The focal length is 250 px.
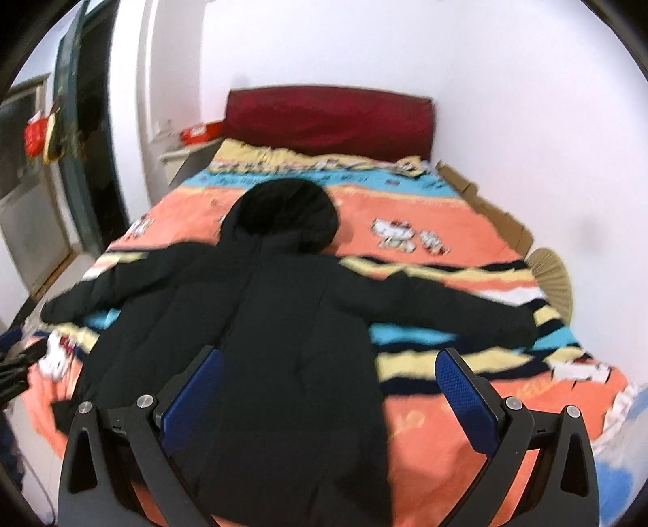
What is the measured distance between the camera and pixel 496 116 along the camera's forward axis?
27.19 inches

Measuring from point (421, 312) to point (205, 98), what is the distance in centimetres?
201.7

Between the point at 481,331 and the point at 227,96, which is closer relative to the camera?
the point at 481,331

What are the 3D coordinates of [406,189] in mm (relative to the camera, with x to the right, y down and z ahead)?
(381, -431, 1133)

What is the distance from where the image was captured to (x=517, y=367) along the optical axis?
12.51 inches

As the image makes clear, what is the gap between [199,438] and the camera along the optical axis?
19.3cm

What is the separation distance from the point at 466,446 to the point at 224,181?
136.9 centimetres

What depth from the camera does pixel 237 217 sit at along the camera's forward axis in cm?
57.2

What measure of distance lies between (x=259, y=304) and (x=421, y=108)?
1636 mm

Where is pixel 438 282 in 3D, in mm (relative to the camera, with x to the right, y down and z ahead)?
(221, 11, 472)

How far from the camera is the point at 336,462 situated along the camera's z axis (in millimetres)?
191

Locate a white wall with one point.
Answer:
(547,162)

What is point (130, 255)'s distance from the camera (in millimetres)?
576

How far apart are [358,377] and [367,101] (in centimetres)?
162.7

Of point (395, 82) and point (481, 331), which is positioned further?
point (395, 82)

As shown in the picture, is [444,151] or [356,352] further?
[444,151]

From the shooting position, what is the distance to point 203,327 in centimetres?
37.0

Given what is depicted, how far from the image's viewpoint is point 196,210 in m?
0.831
